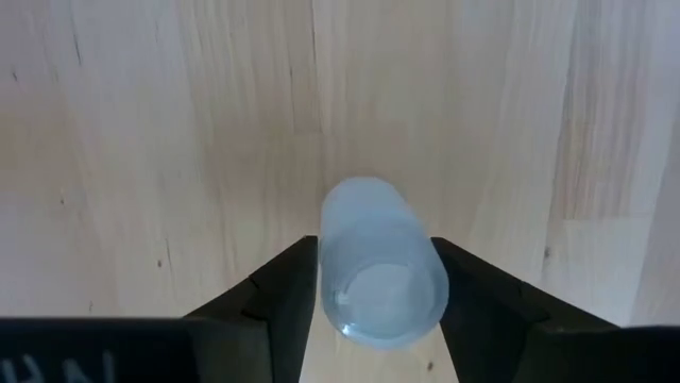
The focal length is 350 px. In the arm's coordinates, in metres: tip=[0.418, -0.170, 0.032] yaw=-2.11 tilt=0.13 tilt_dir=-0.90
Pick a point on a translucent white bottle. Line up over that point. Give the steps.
Translucent white bottle: at (377, 261)
Where the gripper would land: (374, 254)
Offset right in the image ~ -0.003 m
Offset up in the image ~ 0.009 m (as if seen from straight overhead; perspective puts the point's pixel below the landing spot)
Image right, in the arm's axes = (cos(yaw), sin(yaw)) = (cos(-2.11), sin(-2.11)) = (-0.513, -0.858)
Image up, in the arm's axes = (-sin(yaw), cos(yaw)) = (0.858, -0.513)
Move = offset right * image right + offset up * image up = -0.003 * (-0.513, -0.858) + 0.009 * (0.858, -0.513) = (0.009, -0.002) m
Goal = tip + move = (0.418, -0.170) + (0.009, -0.002) = (0.427, -0.172) m
Distance to move = sqrt(0.009**2 + (-0.002)**2) = 0.009 m
Lined up before the move (within 0.02 m)? 0.009 < 0.02, so yes
